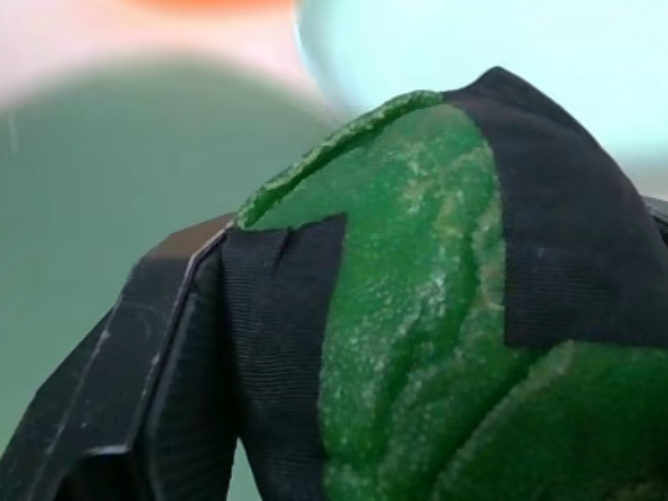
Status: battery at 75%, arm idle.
Is distance camera to the point near (x=467, y=352) smaller than 40 mm? No.
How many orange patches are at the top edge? There is one orange patch at the top edge.
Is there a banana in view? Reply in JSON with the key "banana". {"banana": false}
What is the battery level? 75%
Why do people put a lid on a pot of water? A lid keeps heat in, so the water boils faster.
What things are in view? A bumpy green surface with black ribbed material on it, a dark gripper-like part, and blurry green, pale blue and orange shapes behind.
